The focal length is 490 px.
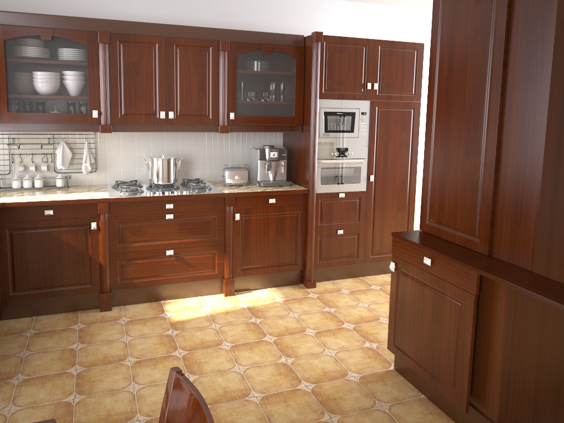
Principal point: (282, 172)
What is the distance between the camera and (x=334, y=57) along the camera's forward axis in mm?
3870

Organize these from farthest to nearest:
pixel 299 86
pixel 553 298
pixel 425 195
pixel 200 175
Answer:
1. pixel 200 175
2. pixel 299 86
3. pixel 425 195
4. pixel 553 298

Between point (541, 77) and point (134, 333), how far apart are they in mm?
2701

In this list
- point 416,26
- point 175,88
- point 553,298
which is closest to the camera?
point 553,298

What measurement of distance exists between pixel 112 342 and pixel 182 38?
213cm

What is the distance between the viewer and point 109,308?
3440 millimetres

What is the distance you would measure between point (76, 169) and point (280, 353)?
2.16 m

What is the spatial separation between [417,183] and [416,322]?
2746mm

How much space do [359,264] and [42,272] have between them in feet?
8.15

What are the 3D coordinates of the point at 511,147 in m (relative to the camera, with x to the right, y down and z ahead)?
(0.99, -0.11, 2.11)

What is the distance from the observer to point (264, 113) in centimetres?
385

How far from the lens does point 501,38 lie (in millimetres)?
2114

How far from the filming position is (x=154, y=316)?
3.37 metres

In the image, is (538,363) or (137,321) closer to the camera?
(538,363)

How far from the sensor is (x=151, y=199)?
345 centimetres

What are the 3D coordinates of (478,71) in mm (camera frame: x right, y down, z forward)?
(907, -466, 2242)

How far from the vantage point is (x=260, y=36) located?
3767 mm

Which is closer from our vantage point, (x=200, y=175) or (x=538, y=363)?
(x=538, y=363)

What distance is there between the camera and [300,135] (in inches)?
159

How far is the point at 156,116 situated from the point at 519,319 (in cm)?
265

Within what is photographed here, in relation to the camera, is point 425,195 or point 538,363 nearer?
point 538,363

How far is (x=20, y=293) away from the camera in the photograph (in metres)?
3.26

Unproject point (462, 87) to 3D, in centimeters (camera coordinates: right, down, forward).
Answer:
(87, -41, 234)
